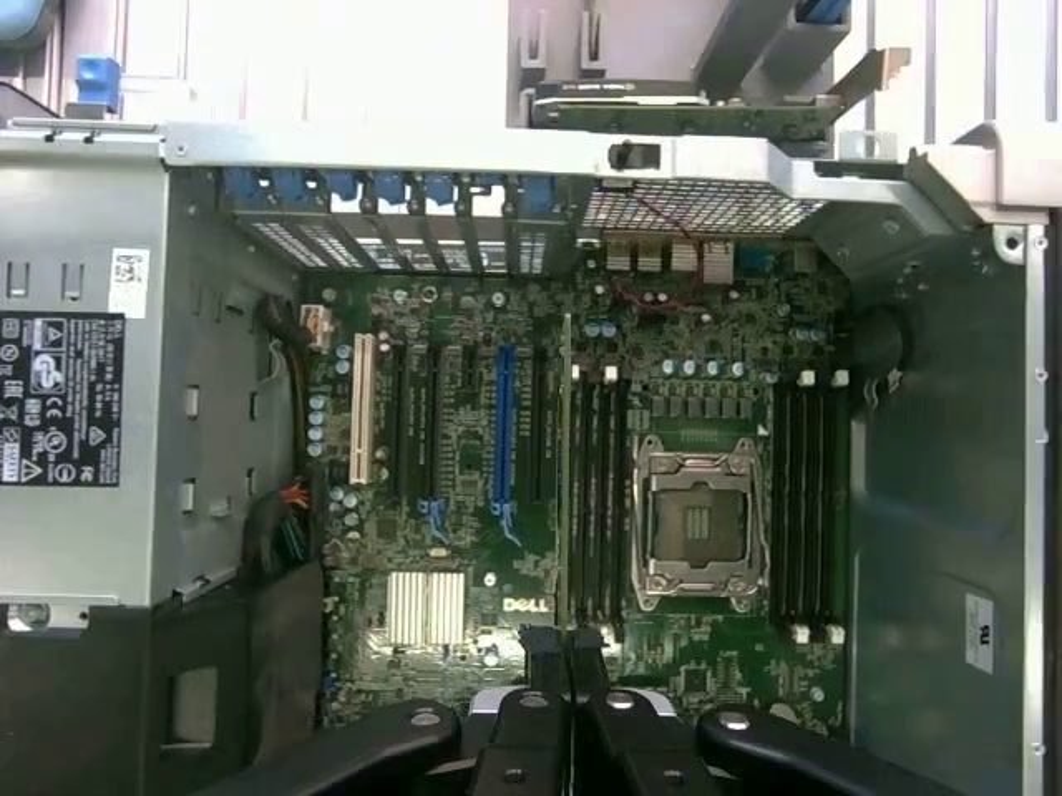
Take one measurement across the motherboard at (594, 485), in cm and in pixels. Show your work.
Real size ≈ 30.5 cm
Opposite edges: (328, 483), (845, 487)
Size in pixels = sqrt((845 - 328)^2 + (487 - 483)^2) = 517 px
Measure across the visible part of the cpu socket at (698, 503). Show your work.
Real size ≈ 8.3 cm
Opposite edges: (698, 453), (698, 596)
Size in pixels = 596 - 453 = 143 px
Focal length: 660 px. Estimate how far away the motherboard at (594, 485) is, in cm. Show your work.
Distance from the camera = focal length * real size / size in pixels = 660 * 30.5 / 517 = 38.9 cm
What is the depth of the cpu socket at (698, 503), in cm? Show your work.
Distance from the camera = focal length * real size / size in pixels = 660 * 8.3 / 143 = 38.3 cm
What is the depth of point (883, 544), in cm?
35.3
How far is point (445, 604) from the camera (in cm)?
37.5
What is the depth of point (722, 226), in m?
0.344
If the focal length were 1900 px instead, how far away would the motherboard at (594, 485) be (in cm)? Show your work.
Distance from the camera = focal length * real size / size in pixels = 1900 * 30.5 / 517 = 112.1 cm
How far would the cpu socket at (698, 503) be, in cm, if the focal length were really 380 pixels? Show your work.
Distance from the camera = focal length * real size / size in pixels = 380 * 8.3 / 143 = 22.1 cm
